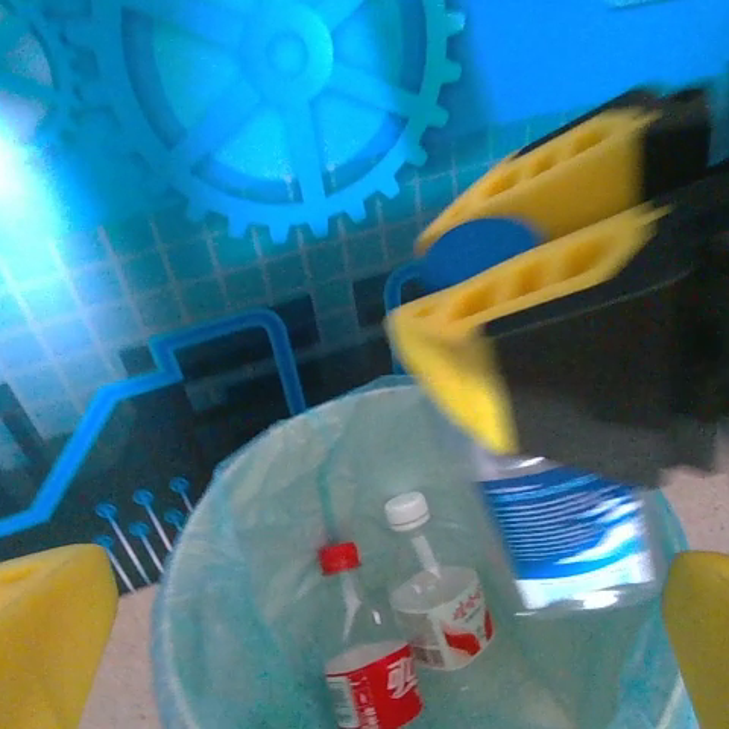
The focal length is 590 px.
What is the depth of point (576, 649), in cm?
40.2
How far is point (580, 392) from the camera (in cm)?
10.2
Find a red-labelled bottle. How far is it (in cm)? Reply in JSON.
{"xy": [371, 675], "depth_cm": 40.8}
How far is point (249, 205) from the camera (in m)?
0.480
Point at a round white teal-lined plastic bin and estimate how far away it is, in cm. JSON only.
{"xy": [240, 608], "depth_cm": 34.2}
